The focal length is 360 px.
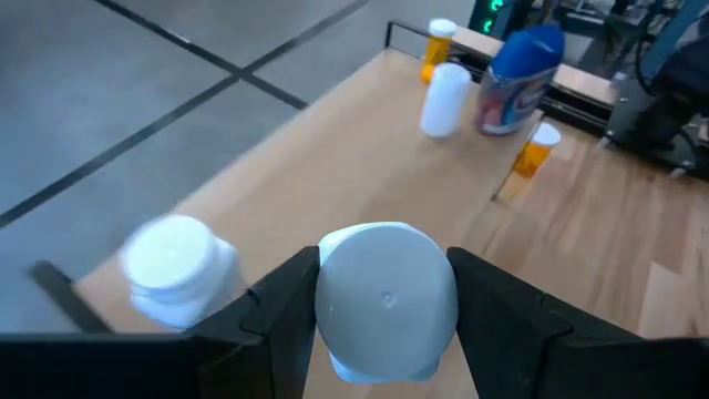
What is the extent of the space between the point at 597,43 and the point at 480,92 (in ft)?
7.233

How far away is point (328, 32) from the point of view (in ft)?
7.560

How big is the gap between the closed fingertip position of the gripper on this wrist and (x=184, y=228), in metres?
0.111

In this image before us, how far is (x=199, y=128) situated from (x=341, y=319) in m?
1.830

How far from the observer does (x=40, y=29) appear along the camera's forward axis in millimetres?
2145

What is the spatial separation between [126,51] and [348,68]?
1293 mm

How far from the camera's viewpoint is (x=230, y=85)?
1917 millimetres

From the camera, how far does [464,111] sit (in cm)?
37.3

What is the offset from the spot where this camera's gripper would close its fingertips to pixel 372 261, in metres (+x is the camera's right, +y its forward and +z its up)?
(-0.006, -0.016, 0.004)

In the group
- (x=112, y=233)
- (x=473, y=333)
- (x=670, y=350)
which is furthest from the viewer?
(x=112, y=233)

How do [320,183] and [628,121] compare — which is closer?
[320,183]

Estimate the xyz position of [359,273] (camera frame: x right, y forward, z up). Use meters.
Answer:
(0.001, 0.092, -0.018)

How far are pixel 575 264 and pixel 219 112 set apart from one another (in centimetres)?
173.6

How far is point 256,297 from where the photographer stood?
71 millimetres

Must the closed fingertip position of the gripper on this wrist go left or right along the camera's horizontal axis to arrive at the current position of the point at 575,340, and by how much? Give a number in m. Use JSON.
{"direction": "right", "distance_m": 0.025}

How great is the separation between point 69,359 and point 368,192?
270 mm

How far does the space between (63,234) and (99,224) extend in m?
0.121

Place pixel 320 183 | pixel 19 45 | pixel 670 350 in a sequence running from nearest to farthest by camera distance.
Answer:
pixel 670 350
pixel 320 183
pixel 19 45

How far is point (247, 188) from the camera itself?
0.968 feet

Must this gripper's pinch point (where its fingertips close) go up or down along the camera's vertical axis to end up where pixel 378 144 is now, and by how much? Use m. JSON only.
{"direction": "up", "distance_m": 0.073}

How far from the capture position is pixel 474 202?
30.1 cm

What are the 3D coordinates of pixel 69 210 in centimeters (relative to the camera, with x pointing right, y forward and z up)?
(-113.8, 140.3, -3.0)

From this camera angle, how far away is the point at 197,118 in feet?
5.749

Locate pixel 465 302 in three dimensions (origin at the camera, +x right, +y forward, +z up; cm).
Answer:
(2.8, 9.0, -2.5)

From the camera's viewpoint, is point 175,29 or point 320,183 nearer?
point 320,183

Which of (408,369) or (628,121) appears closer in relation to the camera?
(408,369)

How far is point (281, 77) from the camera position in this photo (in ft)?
6.526
